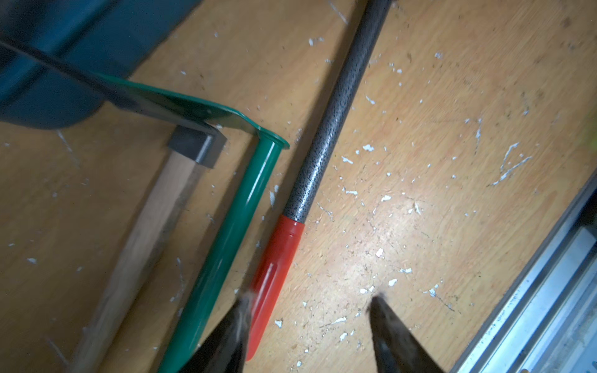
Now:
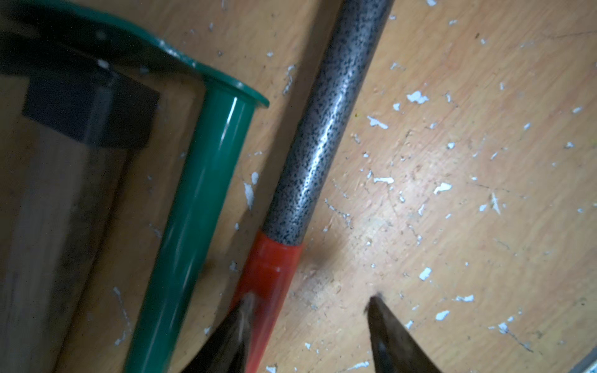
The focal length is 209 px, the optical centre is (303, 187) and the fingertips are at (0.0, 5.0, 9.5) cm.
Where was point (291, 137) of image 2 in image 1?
[300, 164]
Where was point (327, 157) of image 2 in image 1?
[319, 174]
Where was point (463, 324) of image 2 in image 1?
[406, 289]
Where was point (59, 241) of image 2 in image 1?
[166, 215]
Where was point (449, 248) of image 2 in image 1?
[393, 236]
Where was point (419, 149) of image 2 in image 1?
[371, 175]
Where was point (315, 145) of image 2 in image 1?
[314, 167]
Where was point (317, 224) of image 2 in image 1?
[312, 218]
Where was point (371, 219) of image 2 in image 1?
[345, 216]
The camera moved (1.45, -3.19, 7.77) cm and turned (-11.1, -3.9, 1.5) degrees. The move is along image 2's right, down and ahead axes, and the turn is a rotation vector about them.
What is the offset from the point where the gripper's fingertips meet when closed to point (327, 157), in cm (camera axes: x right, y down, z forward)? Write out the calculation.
Same point in image 1: (319, 174)
Lens distortion: small
Without the rotation = (319, 174) rotated by (11.1, 3.9, -1.5) degrees = (333, 131)
Shift in y = 131 - 157 = -26 px
Pixels from centre = 131 - 187 = -56 px
Depth = (focal length * move down - pixels from centre * move ahead) / shift = (209 * (-3.19) - (-56) * 7.77) / (-26) = (-666.71 - (-435.12)) / (-26) = -231.59 / (-26) = 8.9 cm
Right of the camera = (x - centre x) * depth / focal length = (327 - 303) * 8.9 / 209 = 1.0 cm
Down from the camera = (y - centre y) * depth / focal length = (157 - 187) * 8.9 / 209 = -1.3 cm
From the fingertips = (right, down, depth) - fingertips = (1.0, -1.3, 8.9) - (0.0, 5.0, 9.5) = (1.0, -6.3, -0.6) cm
Between the fingers? no
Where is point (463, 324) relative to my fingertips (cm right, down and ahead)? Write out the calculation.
Same point in image 1: (406, 289)
Lens distortion: small
Without the rotation = (406, 289) rotated by (11.1, 3.9, -1.5) degrees = (418, 243)
Shift in y = 243 - 324 = -81 px
Pixels from centre = 243 - 187 = 56 px
Depth = (focal length * move down - pixels from centre * move ahead) / shift = (209 * (-3.19) - 56 * 7.77) / (-81) = (-666.71 - 435.12) / (-81) = -1101.83 / (-81) = 13.6 cm
Right of the camera: about 10.4 cm
Down from the camera: about 8.3 cm
From the fingertips = (right, down, depth) - fingertips = (10.4, 8.3, 13.6) - (0.0, 5.0, 9.5) = (10.4, 3.3, 4.1) cm
Between the fingers? no
